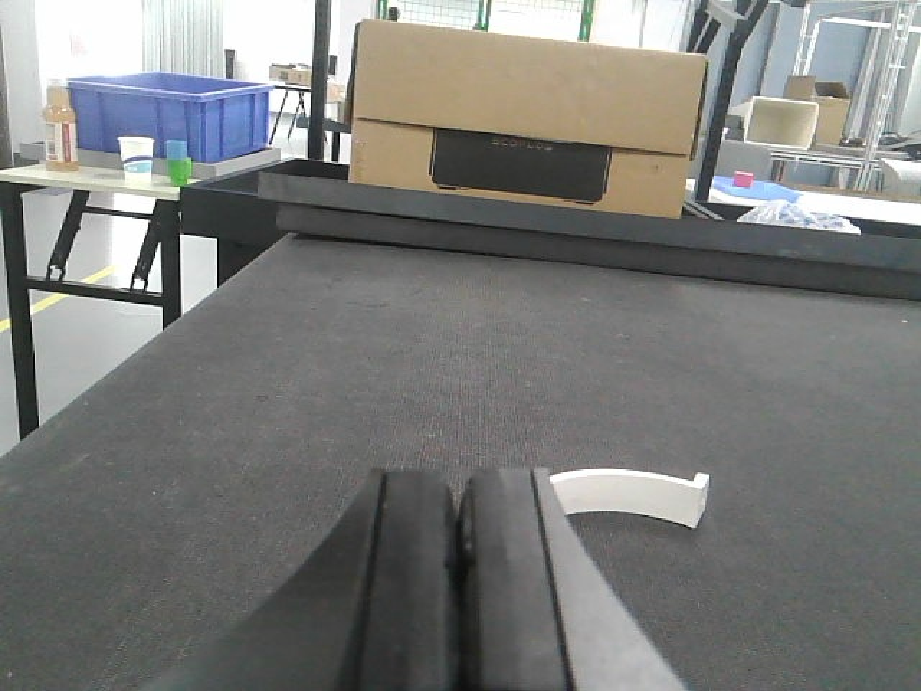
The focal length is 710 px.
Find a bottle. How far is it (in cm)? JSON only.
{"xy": [59, 114], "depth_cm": 146.6}
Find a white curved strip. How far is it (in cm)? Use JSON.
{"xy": [667, 497], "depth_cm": 41.6}
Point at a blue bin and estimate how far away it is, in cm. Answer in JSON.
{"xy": [219, 115], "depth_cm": 162.4}
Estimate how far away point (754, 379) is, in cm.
64.9
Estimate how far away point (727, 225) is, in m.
0.964
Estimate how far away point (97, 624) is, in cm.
30.6
